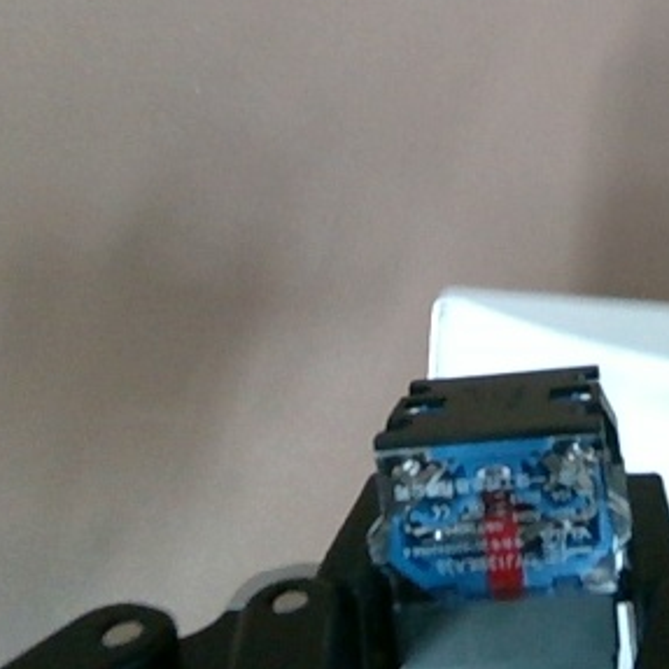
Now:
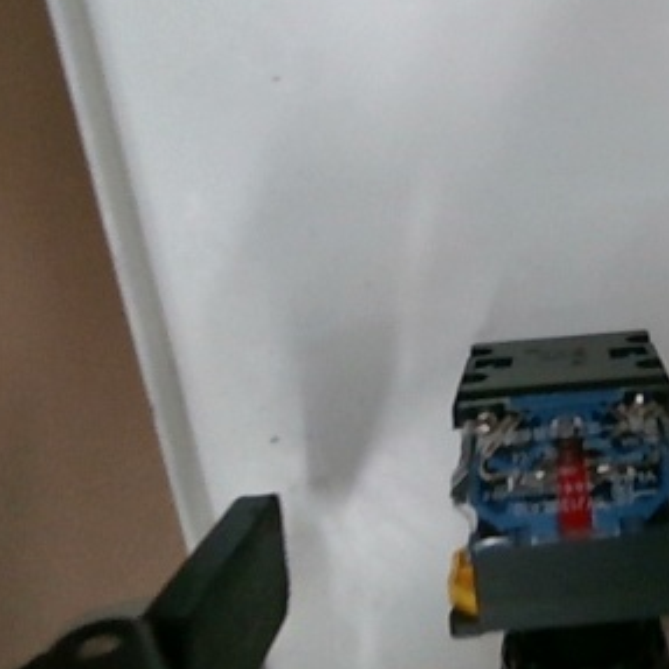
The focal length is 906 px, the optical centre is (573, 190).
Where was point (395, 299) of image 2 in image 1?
hidden
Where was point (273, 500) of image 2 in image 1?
on the gripper
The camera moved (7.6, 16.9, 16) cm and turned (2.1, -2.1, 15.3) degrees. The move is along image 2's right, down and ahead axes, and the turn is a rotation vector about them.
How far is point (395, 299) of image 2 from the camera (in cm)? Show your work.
Same point in image 1: hidden, so can't triangulate
Depth ≈ 17.0 cm
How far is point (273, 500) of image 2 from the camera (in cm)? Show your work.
Same point in image 1: it moves with the camera, so can't triangulate
Depth ≈ 14.9 cm
